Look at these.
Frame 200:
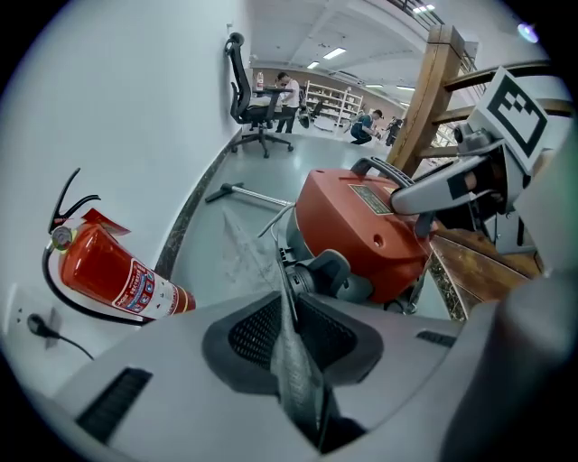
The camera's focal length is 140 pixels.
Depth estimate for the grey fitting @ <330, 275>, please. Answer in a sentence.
In camera coordinates, the grey fitting @ <330, 275> has a depth of 12.1 cm.
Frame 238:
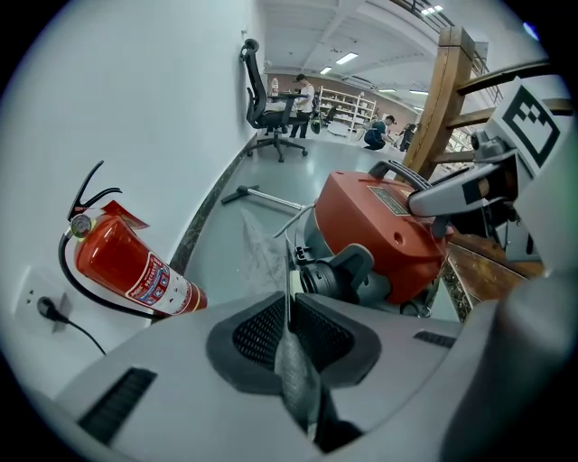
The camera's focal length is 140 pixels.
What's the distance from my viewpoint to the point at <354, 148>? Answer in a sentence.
The point at <354, 148> lies at roughly 217.8 cm from the camera.
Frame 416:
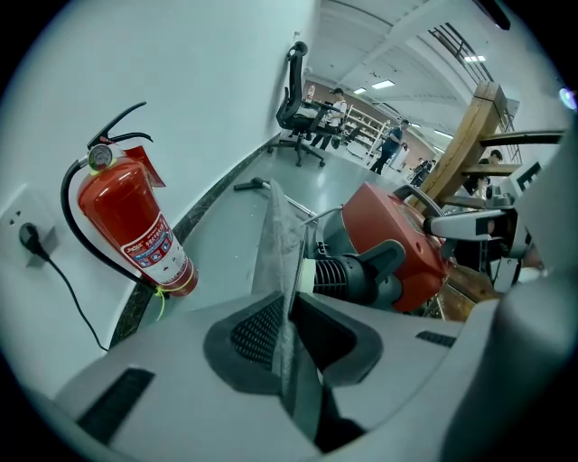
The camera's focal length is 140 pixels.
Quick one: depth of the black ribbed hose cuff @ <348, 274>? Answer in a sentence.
From the lens, the black ribbed hose cuff @ <348, 274> is about 12.2 cm away.
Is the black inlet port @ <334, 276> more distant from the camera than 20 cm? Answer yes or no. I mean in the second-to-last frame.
no
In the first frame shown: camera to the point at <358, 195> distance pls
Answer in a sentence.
The distance from the camera to the point at <358, 195> is 15.2 cm.
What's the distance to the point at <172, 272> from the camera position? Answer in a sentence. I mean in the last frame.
The point at <172, 272> sits 26.5 cm from the camera.
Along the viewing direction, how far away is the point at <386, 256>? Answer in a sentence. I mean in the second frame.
Seen from the camera, the point at <386, 256> lies at a depth of 10.6 cm.
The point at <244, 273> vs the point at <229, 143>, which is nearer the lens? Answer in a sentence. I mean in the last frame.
Comparing the point at <244, 273> with the point at <229, 143>, the nearer to the camera is the point at <244, 273>.
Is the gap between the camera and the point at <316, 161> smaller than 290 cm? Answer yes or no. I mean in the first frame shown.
yes
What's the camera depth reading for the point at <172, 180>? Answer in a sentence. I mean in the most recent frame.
The image puts the point at <172, 180> at a depth of 34.1 cm.
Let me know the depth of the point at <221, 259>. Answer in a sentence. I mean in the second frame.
The distance from the camera to the point at <221, 259> comes out to 53.2 cm.
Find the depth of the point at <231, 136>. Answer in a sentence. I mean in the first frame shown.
Relative to the camera, the point at <231, 136> sits at a depth of 132.9 cm.
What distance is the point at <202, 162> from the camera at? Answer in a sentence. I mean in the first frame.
Relative to the camera, the point at <202, 162> sits at a depth of 74.3 cm.
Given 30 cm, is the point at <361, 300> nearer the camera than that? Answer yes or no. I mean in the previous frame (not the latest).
yes
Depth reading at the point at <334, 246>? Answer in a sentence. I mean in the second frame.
From the lens, the point at <334, 246> is about 15.5 cm away.
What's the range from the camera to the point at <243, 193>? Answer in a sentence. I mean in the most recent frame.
From the lens, the point at <243, 193> is about 76.9 cm away.
